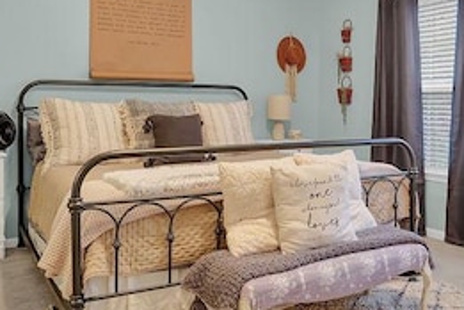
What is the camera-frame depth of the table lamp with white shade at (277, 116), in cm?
466.8
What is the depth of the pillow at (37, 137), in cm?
360.0
